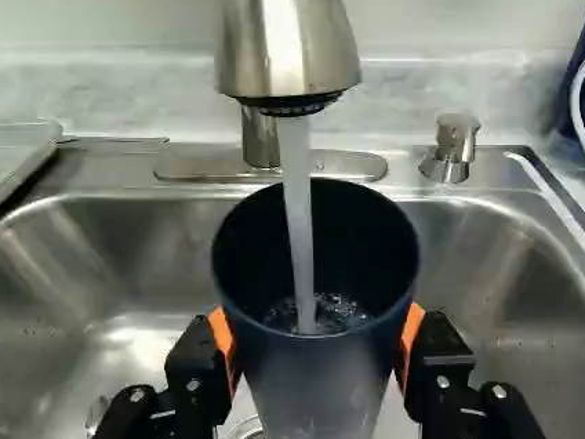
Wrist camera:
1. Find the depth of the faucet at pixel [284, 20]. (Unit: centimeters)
About 10.6 centimetres.
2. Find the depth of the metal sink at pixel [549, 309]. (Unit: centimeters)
About 27.7 centimetres.
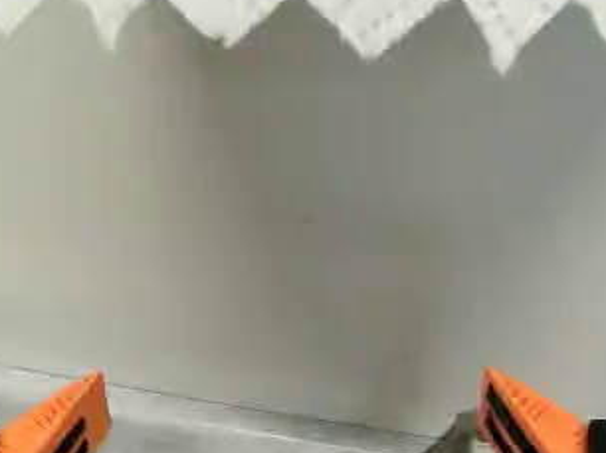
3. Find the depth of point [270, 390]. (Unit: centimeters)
About 41.1 centimetres.
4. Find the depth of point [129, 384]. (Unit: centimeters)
About 43.9 centimetres.
